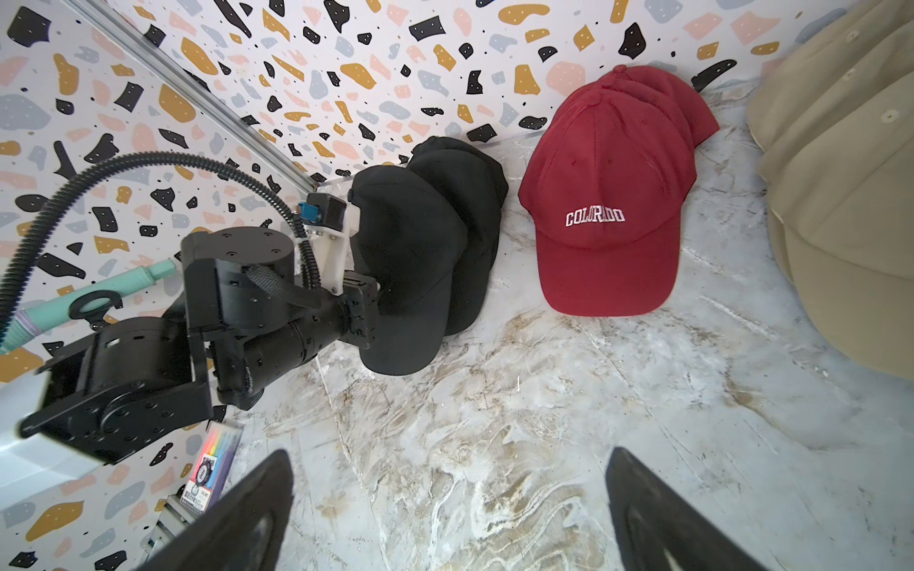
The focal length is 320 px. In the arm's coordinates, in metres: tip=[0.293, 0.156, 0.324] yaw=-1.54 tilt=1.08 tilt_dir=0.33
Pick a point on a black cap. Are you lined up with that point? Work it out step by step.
Black cap: at (411, 239)
Spot straight below the gripper: (598, 482)
Offset right in the picture ≈ -0.154 m
Offset up in the picture ≈ 0.254 m
Picture right, in the arm's axes = (cos(yaw), sin(yaw)) = (cos(-1.54), sin(-1.54)) = (0.031, -1.000)
Picture up, in the arm's axes = (-sin(yaw), cos(yaw)) = (1.000, 0.031)
Move = offset right * picture right + offset up * picture up = -0.154 * (0.031, -1.000) + 0.254 * (1.000, 0.031) = (0.249, 0.162) m
Target = tip + move = (0.293, 0.156) + (0.249, 0.162) = (0.542, 0.318) m
Length of the move = sqrt(0.249^2 + 0.162^2) = 0.297 m
Lined up (within 0.02 m)? 0.297 >= 0.02, so no
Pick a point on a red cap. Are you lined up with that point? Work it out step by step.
Red cap: at (607, 183)
Spot straight below the gripper: (598, 482)
Offset right in the picture ≈ 0.081 m
Offset up in the picture ≈ 0.275 m
Picture right, in the arm's axes = (cos(yaw), sin(yaw)) = (cos(-1.54), sin(-1.54)) = (0.031, -1.000)
Picture up, in the arm's axes = (-sin(yaw), cos(yaw)) = (1.000, 0.031)
Move = offset right * picture right + offset up * picture up = 0.081 * (0.031, -1.000) + 0.275 * (1.000, 0.031) = (0.278, -0.072) m
Target = tip + move = (0.293, 0.156) + (0.278, -0.072) = (0.571, 0.084) m
Length of the move = sqrt(0.278^2 + (-0.072)^2) = 0.287 m
Lined up (within 0.02 m)? 0.287 >= 0.02, so no
